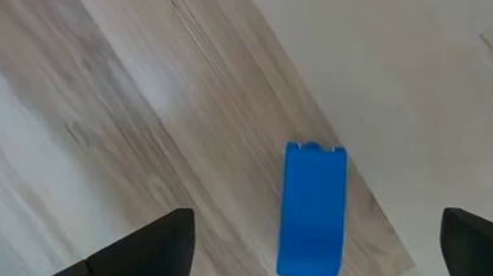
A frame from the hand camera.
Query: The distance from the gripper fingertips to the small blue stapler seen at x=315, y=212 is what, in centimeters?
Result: Approximately 0.6cm
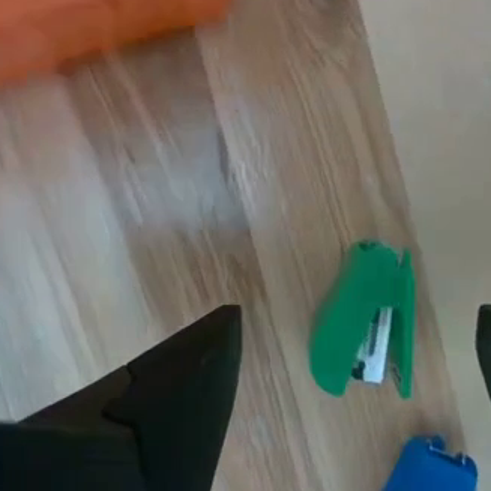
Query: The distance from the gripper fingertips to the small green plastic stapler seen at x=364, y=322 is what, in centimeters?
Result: Approximately 1.3cm
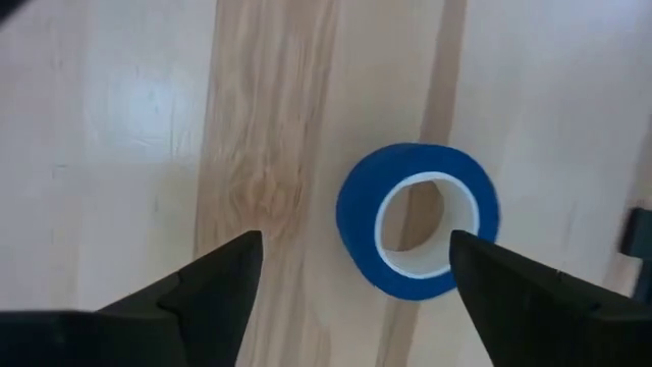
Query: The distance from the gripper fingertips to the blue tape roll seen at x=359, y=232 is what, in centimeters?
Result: Approximately 1.7cm
